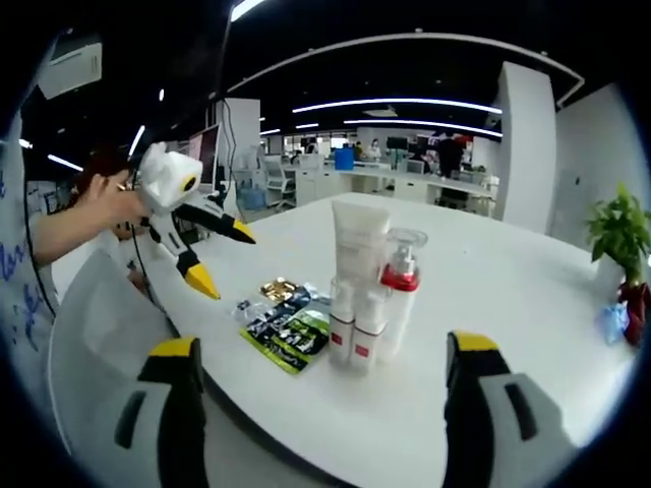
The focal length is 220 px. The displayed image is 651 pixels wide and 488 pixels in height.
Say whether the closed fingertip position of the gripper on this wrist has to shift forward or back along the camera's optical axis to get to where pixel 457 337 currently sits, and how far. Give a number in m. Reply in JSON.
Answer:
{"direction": "back", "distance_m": 0.047}

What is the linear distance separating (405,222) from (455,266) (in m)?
0.342

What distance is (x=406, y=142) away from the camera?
4.465 metres

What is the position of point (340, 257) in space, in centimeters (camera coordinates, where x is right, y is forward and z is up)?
(1.7, 21.9, -1.5)

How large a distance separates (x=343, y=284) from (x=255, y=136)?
5.123 m

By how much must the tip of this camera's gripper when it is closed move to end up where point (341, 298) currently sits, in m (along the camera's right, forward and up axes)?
(0.005, 0.068, 0.003)

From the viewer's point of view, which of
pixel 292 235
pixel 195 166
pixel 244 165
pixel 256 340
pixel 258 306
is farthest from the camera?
pixel 244 165

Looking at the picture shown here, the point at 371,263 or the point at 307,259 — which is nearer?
the point at 371,263

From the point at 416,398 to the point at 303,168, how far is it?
130.05 inches

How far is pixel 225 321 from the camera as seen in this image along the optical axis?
296 mm

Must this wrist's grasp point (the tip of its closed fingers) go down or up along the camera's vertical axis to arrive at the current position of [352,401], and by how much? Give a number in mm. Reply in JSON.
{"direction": "down", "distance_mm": 116}

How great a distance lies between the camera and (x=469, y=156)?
408.9cm

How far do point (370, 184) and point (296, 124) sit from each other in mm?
3238

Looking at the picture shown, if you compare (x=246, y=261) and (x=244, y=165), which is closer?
(x=246, y=261)

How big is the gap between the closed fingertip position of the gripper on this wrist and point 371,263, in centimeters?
8.9

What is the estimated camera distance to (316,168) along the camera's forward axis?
313.0cm

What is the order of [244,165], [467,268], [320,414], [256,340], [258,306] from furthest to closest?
1. [244,165]
2. [467,268]
3. [258,306]
4. [256,340]
5. [320,414]

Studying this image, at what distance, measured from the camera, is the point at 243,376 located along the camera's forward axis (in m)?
0.209

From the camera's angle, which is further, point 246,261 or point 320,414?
point 246,261

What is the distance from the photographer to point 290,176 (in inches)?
139.56

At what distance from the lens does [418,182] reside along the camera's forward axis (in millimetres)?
2193

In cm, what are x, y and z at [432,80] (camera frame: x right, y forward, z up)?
(198.8, 266.4, 295.5)

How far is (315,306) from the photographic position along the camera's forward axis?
0.334 metres

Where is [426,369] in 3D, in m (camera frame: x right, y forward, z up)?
(0.128, 0.209, -0.158)

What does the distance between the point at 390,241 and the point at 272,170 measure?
150.22 inches

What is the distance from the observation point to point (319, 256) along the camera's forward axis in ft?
1.658

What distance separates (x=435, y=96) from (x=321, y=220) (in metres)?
4.453
